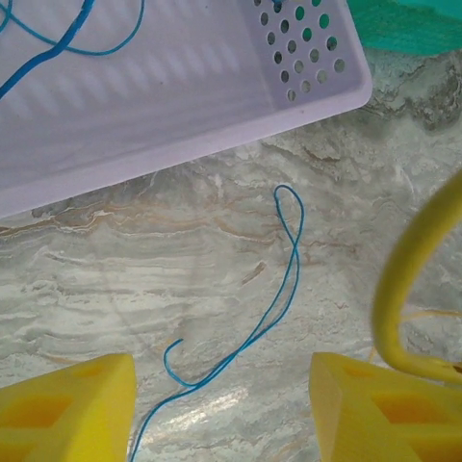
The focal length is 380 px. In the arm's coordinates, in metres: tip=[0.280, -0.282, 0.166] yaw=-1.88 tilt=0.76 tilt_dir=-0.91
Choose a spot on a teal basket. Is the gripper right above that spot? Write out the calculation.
Teal basket: at (409, 26)
Spot straight below the gripper: (101, 325)
Error right in the image ≈ 0.208 m
Error up in the image ≈ 0.224 m
Image right, in the arm's axes = (cos(yaw), sin(yaw)) = (cos(-1.88), sin(-1.88)) = (-0.304, -0.953)
Image up, in the arm's axes = (-sin(yaw), cos(yaw)) = (0.953, -0.304)
Move = error right × image right + error up × image up = 0.208 × (-0.304, -0.953) + 0.224 × (0.953, -0.304) = (0.150, -0.266) m
Target = tip + move = (0.280, -0.282) + (0.150, -0.266) = (0.430, -0.548) m
Length of the move = √(0.150² + (-0.266)²) = 0.305 m
Lined up (within 0.02 m)? 0.305 ≥ 0.02, so no
